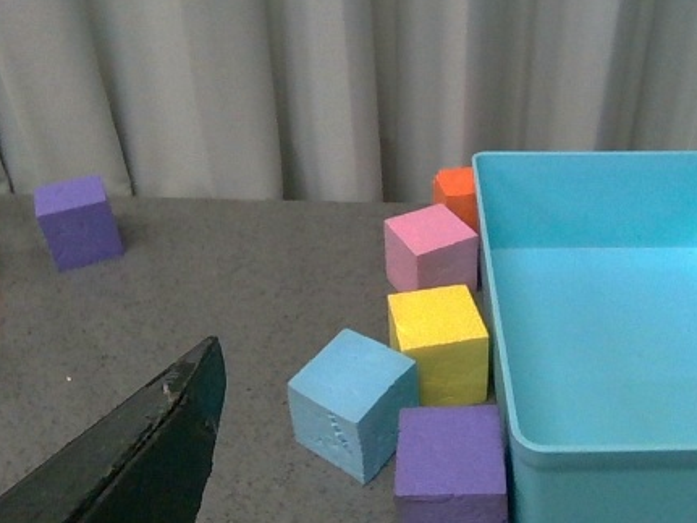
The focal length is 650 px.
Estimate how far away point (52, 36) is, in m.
0.629
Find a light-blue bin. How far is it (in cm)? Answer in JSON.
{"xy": [649, 509], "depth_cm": 33.5}
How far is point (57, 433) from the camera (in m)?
0.442
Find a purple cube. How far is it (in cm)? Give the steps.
Position in the image: (450, 478)
Endpoints: (394, 486), (506, 482)
Apparent span = √((506 - 394)² + (486 - 482)²) = 112 px
Actual span ≈ 5.8 cm
Distance = focal length · actual span / apparent span = 650 · 5.8 / 112 = 33.7 cm
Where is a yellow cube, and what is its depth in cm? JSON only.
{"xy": [440, 344], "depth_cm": 43.0}
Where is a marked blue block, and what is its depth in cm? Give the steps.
Position in the image: (353, 400)
Endpoints: (318, 454), (386, 347)
Apparent span = √((386 - 318)² + (454 - 347)²) = 127 px
Actual span ≈ 8.1 cm
Distance = focal length · actual span / apparent span = 650 · 8.1 / 127 = 41.5 cm
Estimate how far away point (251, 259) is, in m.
0.621
